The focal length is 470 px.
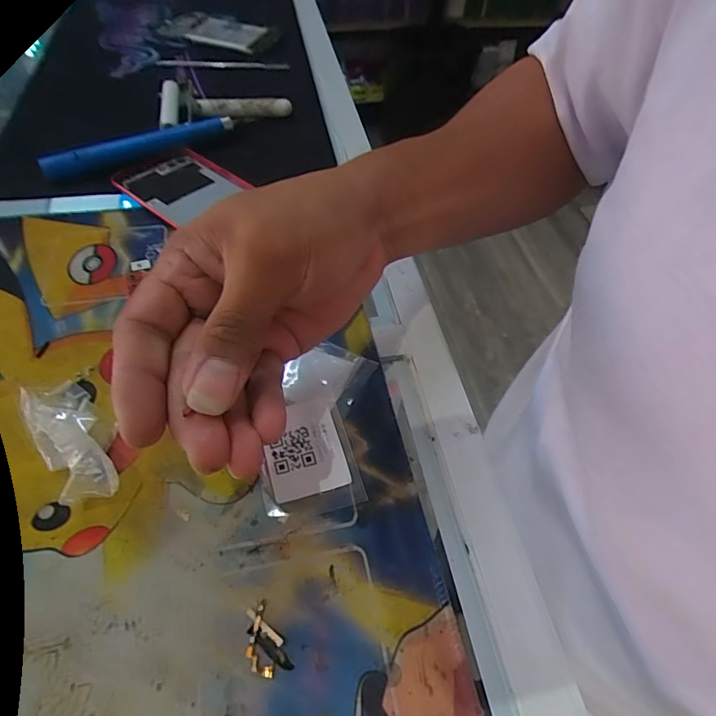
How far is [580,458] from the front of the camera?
22.4 centimetres

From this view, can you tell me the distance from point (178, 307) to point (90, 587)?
131 millimetres

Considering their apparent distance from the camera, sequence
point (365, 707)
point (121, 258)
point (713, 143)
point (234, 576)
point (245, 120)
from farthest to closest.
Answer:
1. point (245, 120)
2. point (121, 258)
3. point (234, 576)
4. point (365, 707)
5. point (713, 143)

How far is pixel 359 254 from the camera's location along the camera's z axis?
21.3cm

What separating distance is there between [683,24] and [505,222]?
151 mm

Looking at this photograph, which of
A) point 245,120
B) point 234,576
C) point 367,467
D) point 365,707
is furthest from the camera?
point 245,120

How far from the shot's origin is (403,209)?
0.245 metres

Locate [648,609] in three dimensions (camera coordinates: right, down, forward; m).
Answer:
(0.123, 0.107, 0.201)

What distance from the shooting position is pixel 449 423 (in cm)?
27.3

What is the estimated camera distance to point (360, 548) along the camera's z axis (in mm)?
226

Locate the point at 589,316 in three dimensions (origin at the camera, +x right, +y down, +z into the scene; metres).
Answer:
(0.101, -0.018, 0.206)

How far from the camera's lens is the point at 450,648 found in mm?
203

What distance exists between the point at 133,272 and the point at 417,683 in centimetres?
29.3

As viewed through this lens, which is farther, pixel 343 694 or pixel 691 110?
pixel 343 694

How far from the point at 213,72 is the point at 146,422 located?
516 mm

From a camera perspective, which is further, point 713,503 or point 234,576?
point 234,576

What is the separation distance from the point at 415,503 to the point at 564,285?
1700mm

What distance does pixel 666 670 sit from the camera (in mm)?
202

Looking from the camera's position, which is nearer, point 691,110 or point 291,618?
point 691,110

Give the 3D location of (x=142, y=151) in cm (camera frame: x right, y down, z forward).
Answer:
(-17.9, -17.1, 39.2)

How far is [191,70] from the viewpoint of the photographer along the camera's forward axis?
51.7cm

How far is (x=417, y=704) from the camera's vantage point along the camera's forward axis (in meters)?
0.190

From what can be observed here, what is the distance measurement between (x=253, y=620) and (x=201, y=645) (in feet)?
0.073
